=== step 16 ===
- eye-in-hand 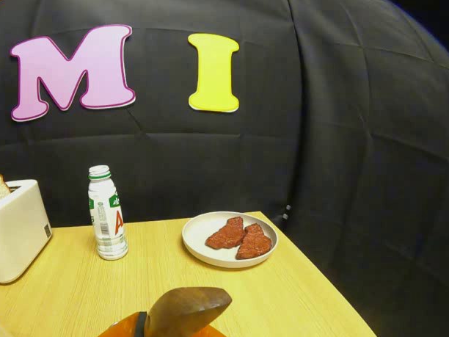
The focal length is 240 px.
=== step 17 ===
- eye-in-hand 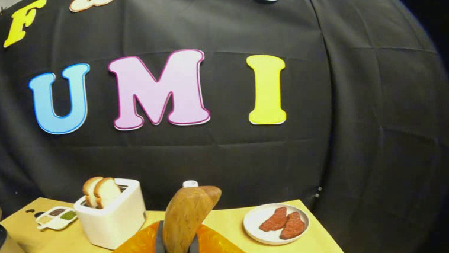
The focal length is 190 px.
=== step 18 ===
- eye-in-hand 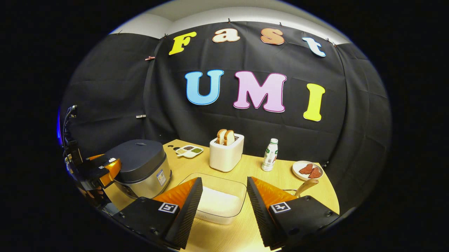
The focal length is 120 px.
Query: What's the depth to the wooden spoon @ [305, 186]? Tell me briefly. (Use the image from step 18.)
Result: Roughly 16.7 cm.
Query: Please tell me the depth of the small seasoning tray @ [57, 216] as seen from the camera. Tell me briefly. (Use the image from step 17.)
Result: Looks like 39.1 cm.
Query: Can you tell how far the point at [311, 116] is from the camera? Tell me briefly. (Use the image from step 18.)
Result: Maybe 61.8 cm.
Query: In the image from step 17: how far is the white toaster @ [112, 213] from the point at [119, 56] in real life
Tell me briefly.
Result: About 61.0 cm, straight-line.
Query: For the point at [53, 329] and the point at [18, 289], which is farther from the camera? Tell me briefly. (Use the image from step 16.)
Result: The point at [18, 289].
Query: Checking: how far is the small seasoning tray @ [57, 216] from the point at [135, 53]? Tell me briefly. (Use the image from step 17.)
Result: About 75.3 cm.
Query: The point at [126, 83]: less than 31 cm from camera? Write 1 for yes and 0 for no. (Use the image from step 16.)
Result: 0
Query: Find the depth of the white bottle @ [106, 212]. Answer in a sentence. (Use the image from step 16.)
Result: I'd say 35.9 cm.
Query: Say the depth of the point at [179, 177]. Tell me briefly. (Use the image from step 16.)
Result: About 66.9 cm from the camera.
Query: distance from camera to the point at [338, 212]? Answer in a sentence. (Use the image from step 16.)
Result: The camera is 74.8 cm from the point at [338, 212].
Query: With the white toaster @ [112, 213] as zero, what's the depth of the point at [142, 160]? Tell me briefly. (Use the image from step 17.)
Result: Approximately 29.5 cm.
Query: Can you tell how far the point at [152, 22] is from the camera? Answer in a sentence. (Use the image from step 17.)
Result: The point at [152, 22] sits about 60.3 cm away.
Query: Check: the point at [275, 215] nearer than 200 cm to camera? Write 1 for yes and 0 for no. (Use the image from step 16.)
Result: 1
